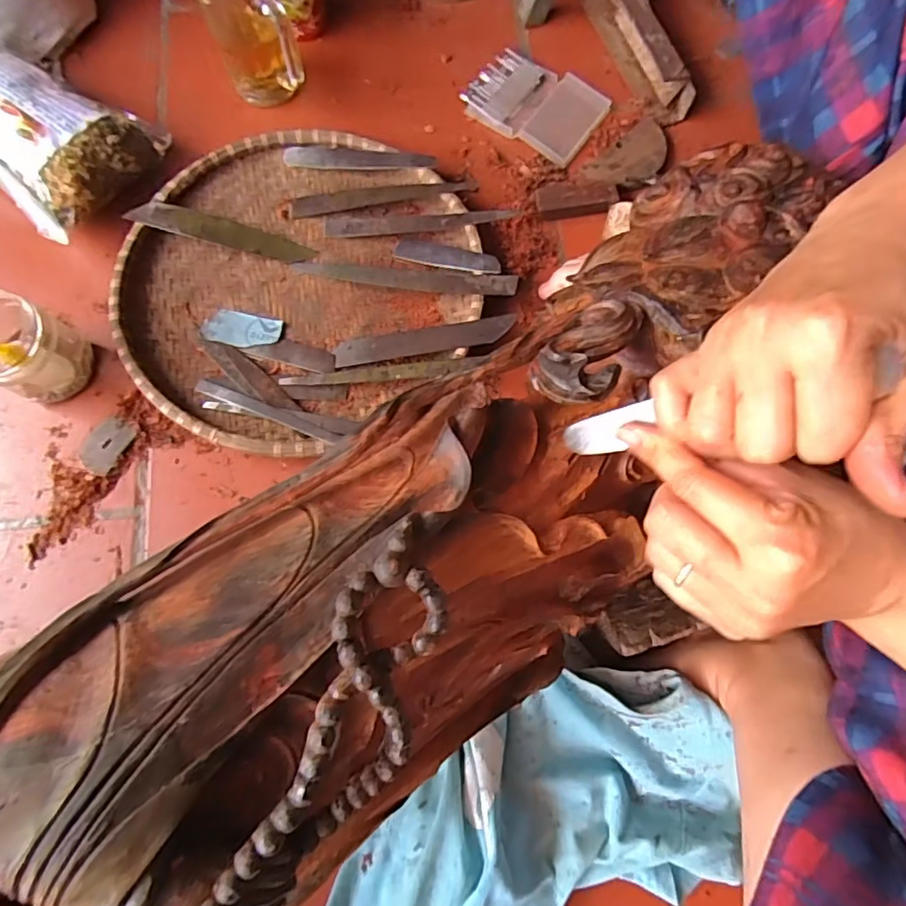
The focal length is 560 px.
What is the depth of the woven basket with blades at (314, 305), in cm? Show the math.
Opposite edges: (108, 297), (483, 297)
True span: about 36.1 cm
Span in pixels = 483 - 108 = 375 px
Distance = focal length * true span / span in pixels = 560 * 36.1 / 375 = 53.9 cm
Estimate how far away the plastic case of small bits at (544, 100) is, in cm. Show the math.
Opposite edges: (478, 72), (591, 135)
True span: about 14.0 cm
Span in pixels = sqrt((591 - 478)^2 + (135 - 72)^2) = 129 px
Distance = focal length * true span / span in pixels = 560 * 14.0 / 129 = 60.8 cm
